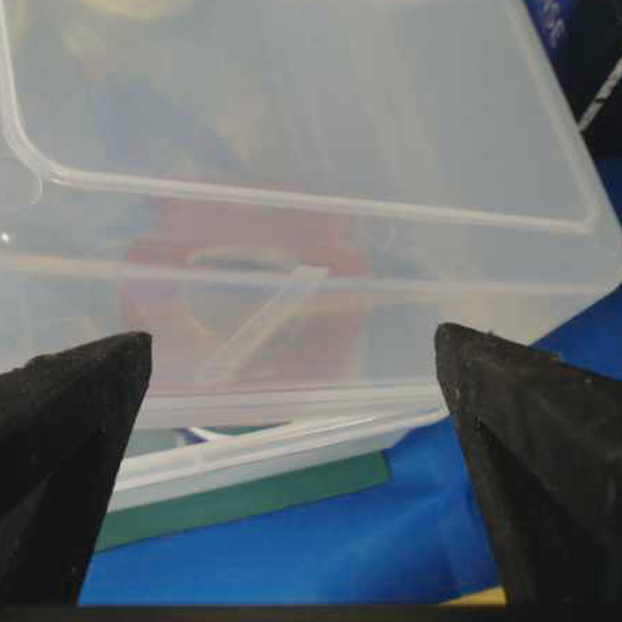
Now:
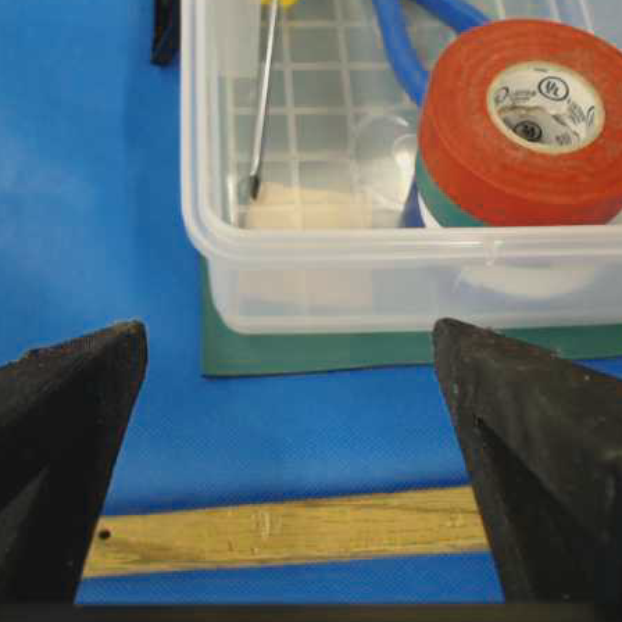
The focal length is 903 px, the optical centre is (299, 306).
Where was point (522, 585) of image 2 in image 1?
on the gripper
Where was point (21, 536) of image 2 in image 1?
on the gripper
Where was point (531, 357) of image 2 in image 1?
on the gripper
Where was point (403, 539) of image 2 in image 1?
out of view
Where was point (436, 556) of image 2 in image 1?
out of view
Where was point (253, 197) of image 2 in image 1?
hidden
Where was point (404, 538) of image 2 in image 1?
out of view
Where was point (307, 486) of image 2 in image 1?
out of view
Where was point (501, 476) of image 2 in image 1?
on the gripper
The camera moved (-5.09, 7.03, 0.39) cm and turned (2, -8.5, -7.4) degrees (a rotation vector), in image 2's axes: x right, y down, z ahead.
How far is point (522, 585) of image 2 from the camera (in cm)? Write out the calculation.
Match in image 1: it moves with the camera, so can't triangulate
Depth by eye ≈ 11.9 cm
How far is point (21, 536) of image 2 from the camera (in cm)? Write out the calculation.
Match in image 1: it moves with the camera, so can't triangulate
Depth by eye ≈ 12.0 cm
